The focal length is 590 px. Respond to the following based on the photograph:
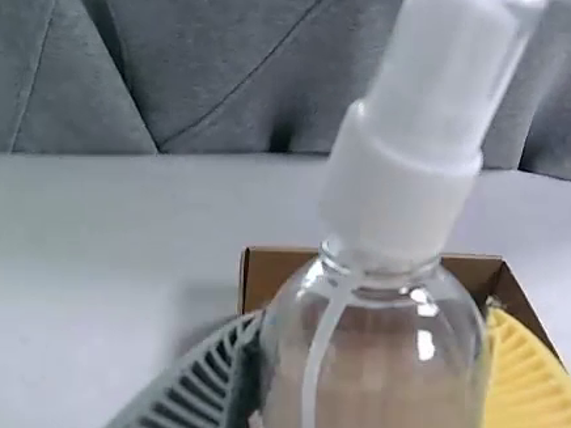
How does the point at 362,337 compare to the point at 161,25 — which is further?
the point at 161,25

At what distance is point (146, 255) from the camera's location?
15.12 inches

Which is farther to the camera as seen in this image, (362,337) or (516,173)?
(516,173)

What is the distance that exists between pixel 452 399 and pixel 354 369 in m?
0.017

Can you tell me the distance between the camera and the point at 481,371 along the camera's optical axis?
96 mm

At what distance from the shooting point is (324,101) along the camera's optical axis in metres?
0.456

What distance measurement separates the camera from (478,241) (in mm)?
403

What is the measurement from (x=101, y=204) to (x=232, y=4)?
164mm

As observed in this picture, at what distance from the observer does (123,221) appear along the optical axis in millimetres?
411

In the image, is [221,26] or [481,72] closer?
[481,72]

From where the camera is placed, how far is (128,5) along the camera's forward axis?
40.4 cm

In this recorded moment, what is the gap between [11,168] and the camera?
45.6 centimetres

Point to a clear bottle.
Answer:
(372, 397)

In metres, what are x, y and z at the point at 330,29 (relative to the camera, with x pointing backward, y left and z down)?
(-0.416, -0.032, -0.131)

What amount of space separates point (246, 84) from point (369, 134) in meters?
0.371

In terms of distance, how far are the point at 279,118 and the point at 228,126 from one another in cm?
4.0

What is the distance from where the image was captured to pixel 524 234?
1.351ft

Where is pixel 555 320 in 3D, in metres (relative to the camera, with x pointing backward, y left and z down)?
(-0.346, -0.163, 0.064)
